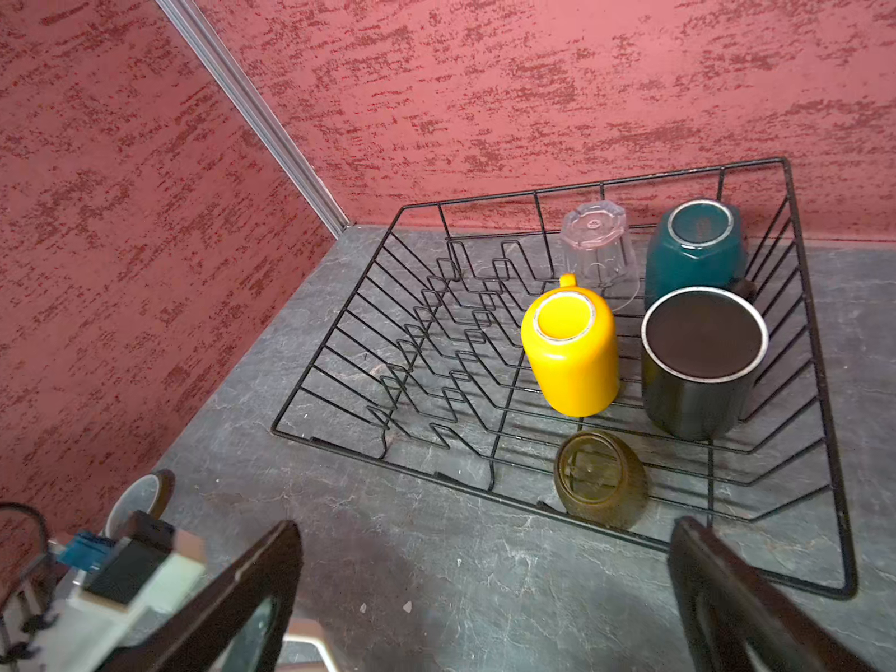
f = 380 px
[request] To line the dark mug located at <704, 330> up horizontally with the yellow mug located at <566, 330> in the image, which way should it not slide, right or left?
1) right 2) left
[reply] 1) right
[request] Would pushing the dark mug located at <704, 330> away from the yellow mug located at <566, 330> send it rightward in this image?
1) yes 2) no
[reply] 1) yes
